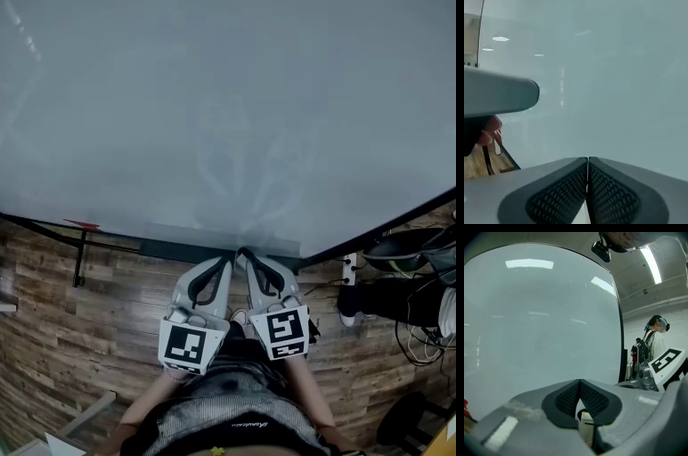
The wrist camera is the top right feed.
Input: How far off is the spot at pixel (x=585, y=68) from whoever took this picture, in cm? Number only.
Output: 18.2
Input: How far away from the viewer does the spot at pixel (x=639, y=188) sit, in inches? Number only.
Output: 2.6
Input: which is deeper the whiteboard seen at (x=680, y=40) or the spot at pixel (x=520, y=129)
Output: spot at pixel (x=520, y=129)
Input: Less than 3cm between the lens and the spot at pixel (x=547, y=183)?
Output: no
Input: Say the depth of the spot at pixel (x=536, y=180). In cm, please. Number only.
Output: 7.5
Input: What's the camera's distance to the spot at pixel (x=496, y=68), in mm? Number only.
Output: 467
